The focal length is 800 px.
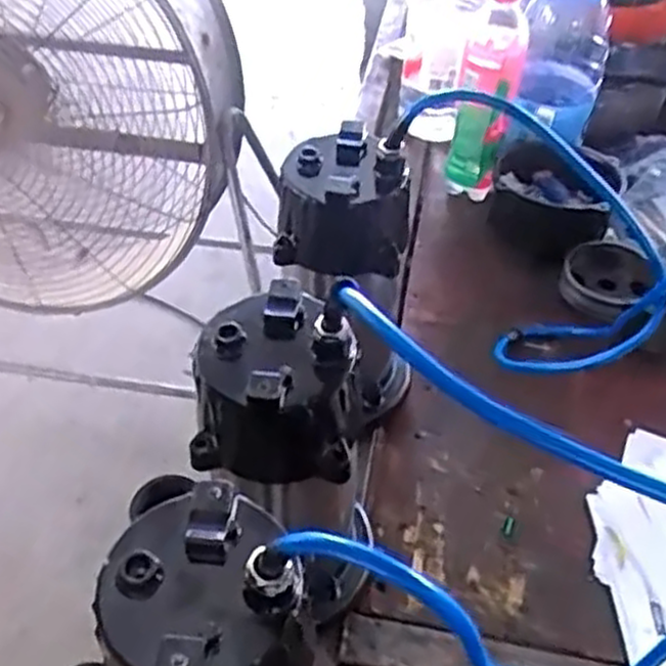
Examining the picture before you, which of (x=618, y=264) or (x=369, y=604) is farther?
(x=618, y=264)

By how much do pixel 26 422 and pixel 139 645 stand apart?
4.791 feet

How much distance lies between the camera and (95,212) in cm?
132.6

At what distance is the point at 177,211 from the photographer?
1.30 metres

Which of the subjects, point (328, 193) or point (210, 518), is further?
point (328, 193)

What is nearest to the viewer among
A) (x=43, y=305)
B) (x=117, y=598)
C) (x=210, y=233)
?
(x=117, y=598)

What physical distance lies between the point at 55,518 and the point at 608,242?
4.084ft

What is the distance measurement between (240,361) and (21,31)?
970 millimetres

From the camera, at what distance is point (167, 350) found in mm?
1832

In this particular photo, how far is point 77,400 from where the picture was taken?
1.64m

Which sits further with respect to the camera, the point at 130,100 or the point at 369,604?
the point at 130,100

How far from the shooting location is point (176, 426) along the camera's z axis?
1572 millimetres

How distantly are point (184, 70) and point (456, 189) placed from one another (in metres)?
0.52

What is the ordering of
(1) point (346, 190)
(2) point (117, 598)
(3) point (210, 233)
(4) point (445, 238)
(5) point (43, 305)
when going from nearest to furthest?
(2) point (117, 598) < (1) point (346, 190) < (4) point (445, 238) < (5) point (43, 305) < (3) point (210, 233)

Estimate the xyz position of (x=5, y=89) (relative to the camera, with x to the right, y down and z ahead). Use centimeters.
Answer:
(-52.0, -38.7, 124.3)

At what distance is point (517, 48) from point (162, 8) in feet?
1.82

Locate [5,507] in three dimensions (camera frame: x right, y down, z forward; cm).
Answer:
(-66.5, 35.5, 161.9)

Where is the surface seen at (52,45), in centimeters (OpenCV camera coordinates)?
(-42.2, -43.2, 117.5)

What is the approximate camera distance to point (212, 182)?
129.8 centimetres

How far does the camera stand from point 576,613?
569mm

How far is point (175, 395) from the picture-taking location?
5.092 ft

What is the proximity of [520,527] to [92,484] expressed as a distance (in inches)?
46.62

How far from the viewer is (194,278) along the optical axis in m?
2.03
